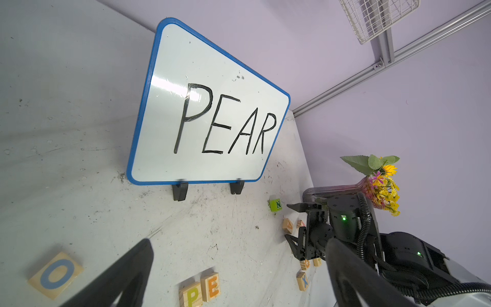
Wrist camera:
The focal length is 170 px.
Would moving the gripper 22 millimeters in its pointing direction leave it still before the block near 58,273? Yes or no?
Yes

left/right + up/down from the gripper axis to the block near 58,273
(in mm)
189 millimeters to the left, 97 millimeters down

